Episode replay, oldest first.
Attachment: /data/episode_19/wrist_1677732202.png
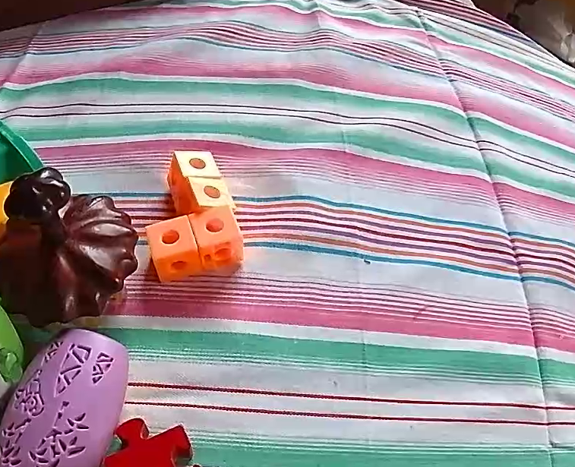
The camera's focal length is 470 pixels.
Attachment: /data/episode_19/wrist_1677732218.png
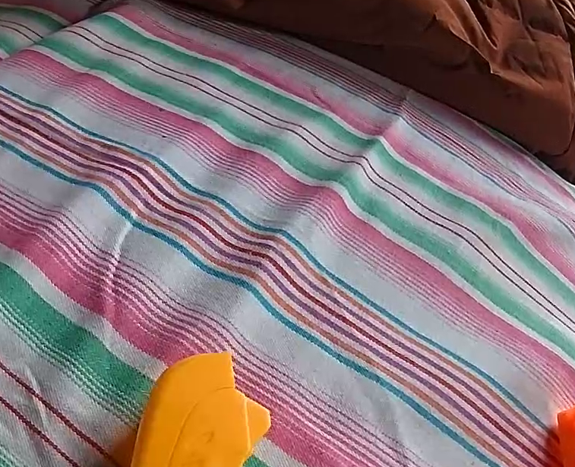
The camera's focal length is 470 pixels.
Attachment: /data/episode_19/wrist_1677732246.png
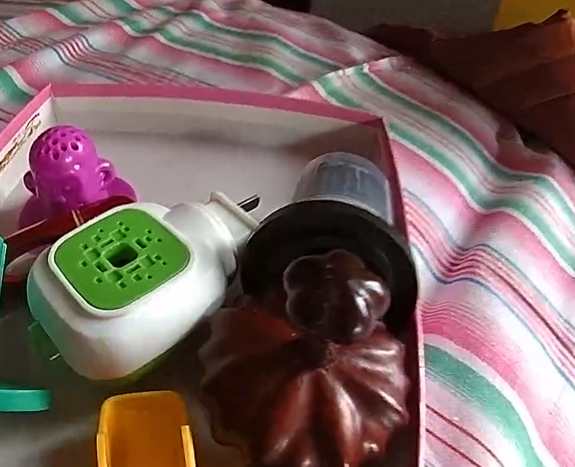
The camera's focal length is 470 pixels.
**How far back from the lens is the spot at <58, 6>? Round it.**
41 cm

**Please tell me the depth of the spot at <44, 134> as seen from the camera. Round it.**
17 cm

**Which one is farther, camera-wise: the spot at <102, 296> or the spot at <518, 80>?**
The spot at <518, 80>

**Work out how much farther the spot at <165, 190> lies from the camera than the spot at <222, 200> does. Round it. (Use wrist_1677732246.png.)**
5 cm

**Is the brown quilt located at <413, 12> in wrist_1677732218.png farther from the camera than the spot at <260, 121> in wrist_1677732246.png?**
Yes

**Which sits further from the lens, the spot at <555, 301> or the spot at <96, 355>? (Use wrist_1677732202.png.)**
The spot at <555, 301>

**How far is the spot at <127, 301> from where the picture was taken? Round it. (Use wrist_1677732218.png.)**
14 cm

